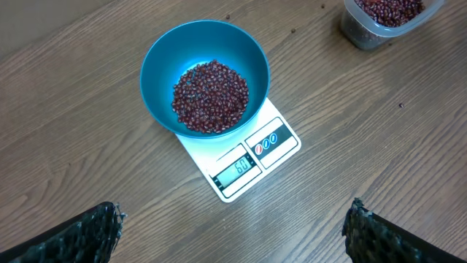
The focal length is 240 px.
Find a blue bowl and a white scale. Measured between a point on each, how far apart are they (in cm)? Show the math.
Blue bowl: at (205, 40), depth ≈ 35.0 cm
White scale: at (237, 157), depth ≈ 36.0 cm
Offset across the image ≈ 18.0 cm
Depth offset = 36.0 − 35.0 = 1.0 cm
Distance = √(offset across the image² + depth offset²) = √(18.0² + 1.0²) = 18.0 cm
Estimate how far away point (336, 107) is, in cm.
40.4
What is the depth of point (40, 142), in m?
0.384
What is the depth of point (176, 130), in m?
0.310
